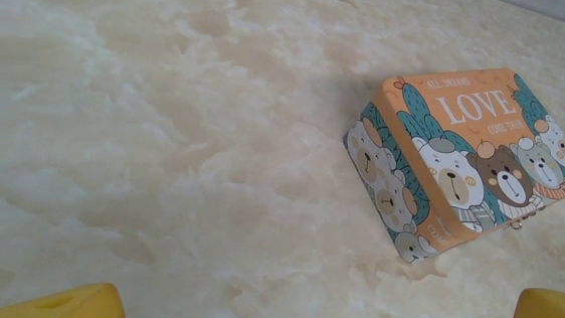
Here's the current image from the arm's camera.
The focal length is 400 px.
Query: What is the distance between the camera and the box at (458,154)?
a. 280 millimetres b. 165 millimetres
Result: a. 280 millimetres
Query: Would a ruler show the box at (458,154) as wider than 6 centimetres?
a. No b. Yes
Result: b. Yes
